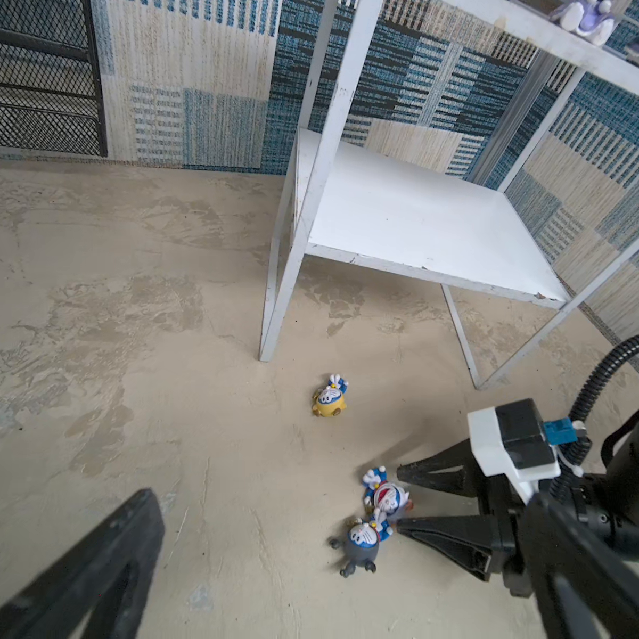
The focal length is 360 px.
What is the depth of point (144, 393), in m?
0.335
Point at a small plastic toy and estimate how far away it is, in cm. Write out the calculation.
Position in the image: (328, 398)
Opposite edges: (328, 416), (331, 374)
Apparent span = √((331 − 328)² + (416 − 374)²) = 42 px
True span ≈ 4.4 cm
Distance = focal length × true span ÷ apparent span = 360 × 4.4 ÷ 42 = 37.7 cm
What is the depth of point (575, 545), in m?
0.077
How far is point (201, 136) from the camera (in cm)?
57.9
